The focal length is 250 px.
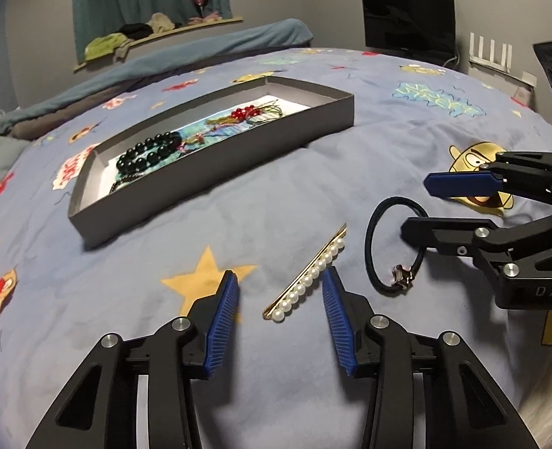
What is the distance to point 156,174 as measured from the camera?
0.168m

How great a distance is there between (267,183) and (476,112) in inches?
14.77

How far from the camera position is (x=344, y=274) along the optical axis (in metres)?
0.122

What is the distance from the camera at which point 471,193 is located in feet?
0.416

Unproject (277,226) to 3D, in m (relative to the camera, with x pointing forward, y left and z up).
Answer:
(0.151, -0.001, -0.001)

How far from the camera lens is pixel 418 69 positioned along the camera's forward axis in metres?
0.504

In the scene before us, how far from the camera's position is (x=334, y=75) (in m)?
0.462

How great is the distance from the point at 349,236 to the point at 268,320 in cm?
6.3

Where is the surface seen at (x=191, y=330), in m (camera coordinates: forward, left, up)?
(0.074, 0.028, -0.035)

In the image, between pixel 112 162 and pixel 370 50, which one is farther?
pixel 370 50

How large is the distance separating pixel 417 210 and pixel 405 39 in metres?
1.663

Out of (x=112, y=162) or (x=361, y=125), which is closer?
(x=361, y=125)

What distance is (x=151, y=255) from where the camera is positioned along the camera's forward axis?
146 mm

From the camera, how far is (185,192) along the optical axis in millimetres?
190

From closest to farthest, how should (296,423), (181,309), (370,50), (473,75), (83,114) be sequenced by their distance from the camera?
(296,423) → (181,309) → (83,114) → (473,75) → (370,50)

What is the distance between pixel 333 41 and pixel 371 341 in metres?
2.412

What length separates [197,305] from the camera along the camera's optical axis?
9.3cm

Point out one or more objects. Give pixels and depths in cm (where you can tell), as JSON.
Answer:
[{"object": "black hair tie", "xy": [378, 246]}, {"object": "grey tray", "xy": [208, 173], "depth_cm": 19.3}, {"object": "pearl hair clip", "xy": [308, 276], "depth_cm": 12.4}, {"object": "TV", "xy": [409, 20], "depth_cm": 97.3}]
